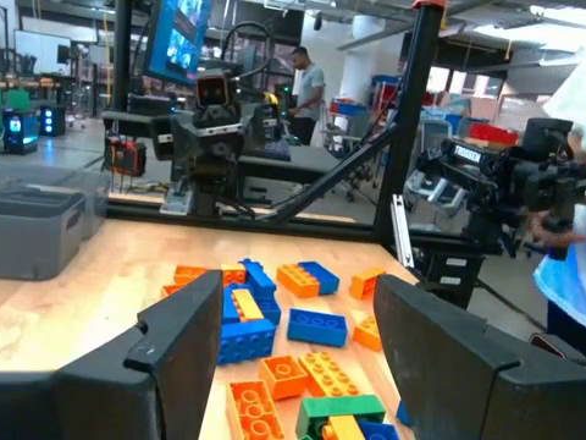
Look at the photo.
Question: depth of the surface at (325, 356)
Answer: The depth is 38.4 cm.

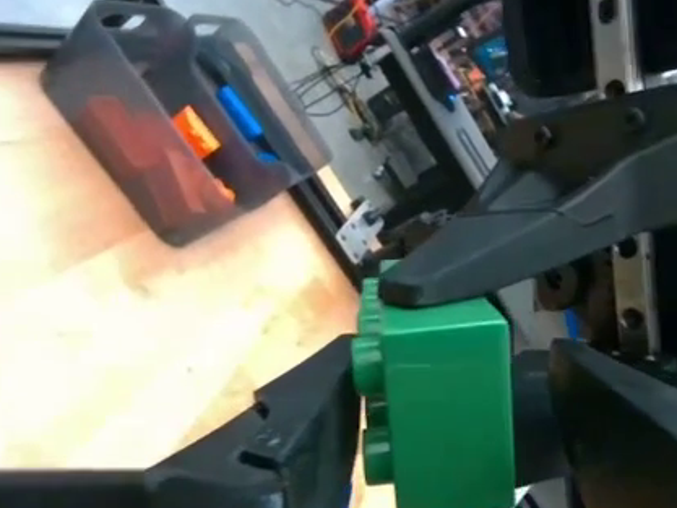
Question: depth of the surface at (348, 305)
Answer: The depth is 71.7 cm.

